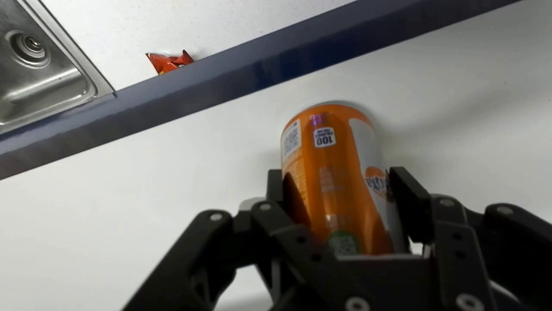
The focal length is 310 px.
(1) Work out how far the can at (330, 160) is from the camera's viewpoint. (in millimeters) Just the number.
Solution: 146
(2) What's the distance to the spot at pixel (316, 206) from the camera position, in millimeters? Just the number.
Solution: 134
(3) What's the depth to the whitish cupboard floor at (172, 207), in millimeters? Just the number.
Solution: 210
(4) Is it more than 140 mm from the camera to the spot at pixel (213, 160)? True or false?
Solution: True.
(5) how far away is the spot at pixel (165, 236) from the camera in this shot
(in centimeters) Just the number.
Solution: 22.0
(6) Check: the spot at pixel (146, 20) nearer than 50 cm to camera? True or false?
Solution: False.
